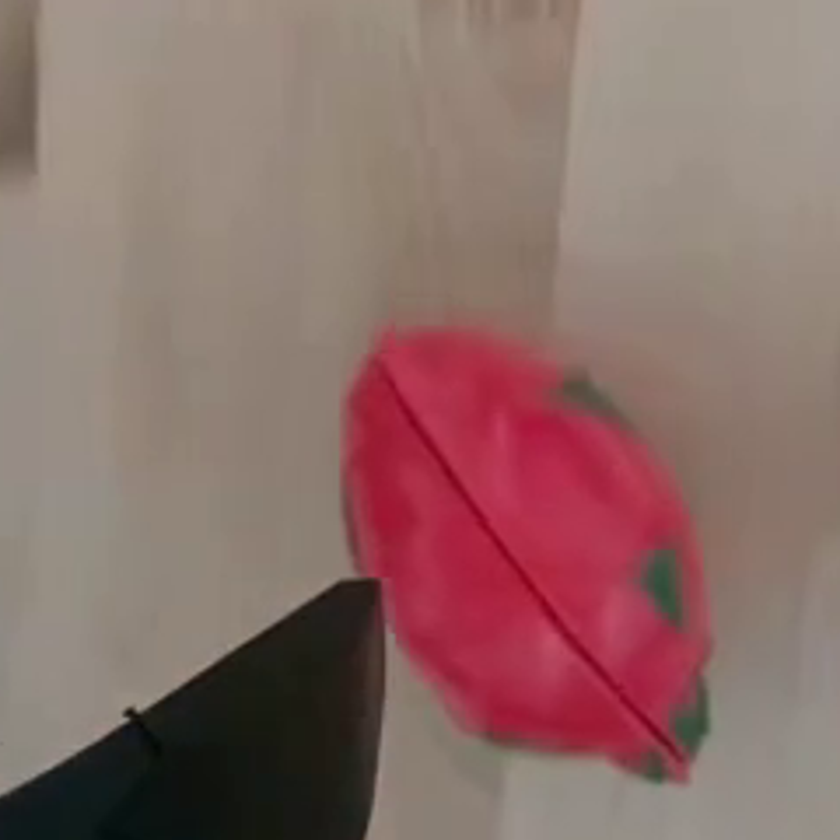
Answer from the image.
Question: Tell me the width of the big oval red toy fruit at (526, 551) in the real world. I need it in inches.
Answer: 1.9 inches

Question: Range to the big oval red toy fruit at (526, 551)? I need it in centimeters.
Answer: 15.0 centimeters

